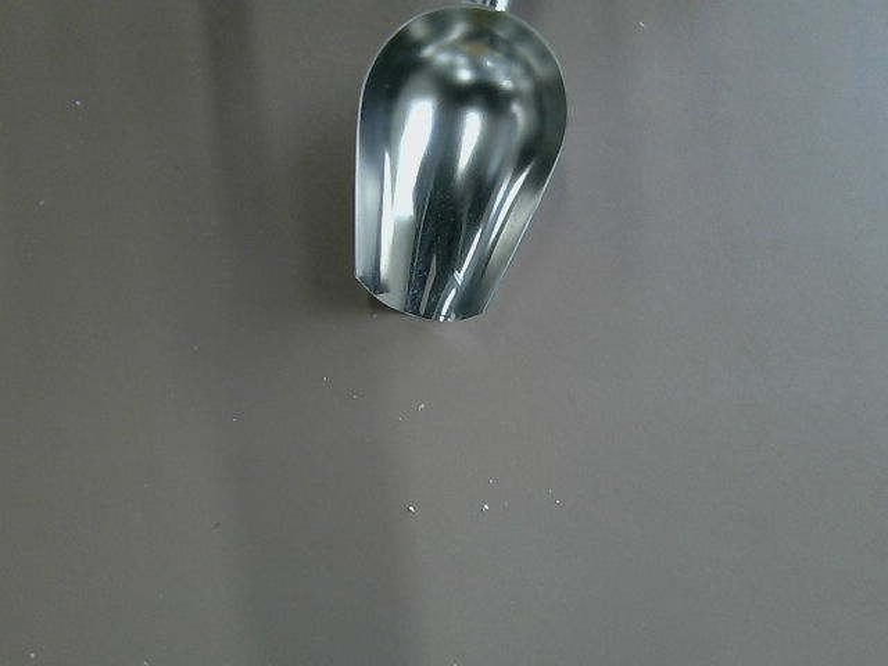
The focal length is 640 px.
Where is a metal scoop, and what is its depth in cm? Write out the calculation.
Pixel: (458, 167)
Opposite edges: (355, 158), (555, 162)
Size in pixels = sqrt((555 - 355)**2 + (162 - 158)**2) = 200 px
Actual size ~ 9.5 cm
Depth = focal length * actual size / size in pixels = 640 * 9.5 / 200 = 30.4 cm
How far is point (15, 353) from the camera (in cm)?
35.4
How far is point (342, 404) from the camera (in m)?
0.345
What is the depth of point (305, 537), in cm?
34.8
